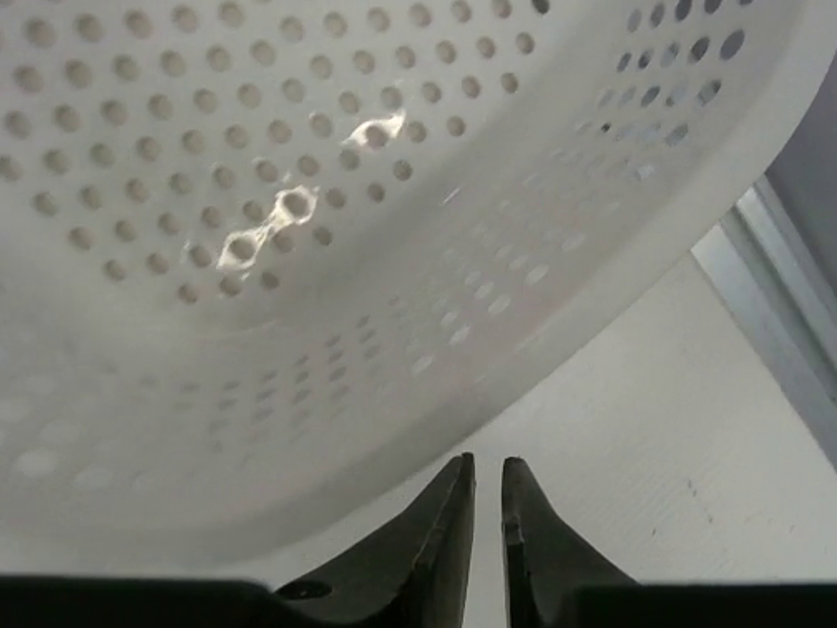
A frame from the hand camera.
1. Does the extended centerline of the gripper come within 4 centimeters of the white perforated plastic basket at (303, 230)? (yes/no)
no
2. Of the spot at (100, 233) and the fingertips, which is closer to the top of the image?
The spot at (100, 233).
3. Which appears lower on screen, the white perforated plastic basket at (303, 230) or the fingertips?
The fingertips.
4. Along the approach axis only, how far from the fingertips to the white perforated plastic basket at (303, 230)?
Approximately 9.0 centimeters.
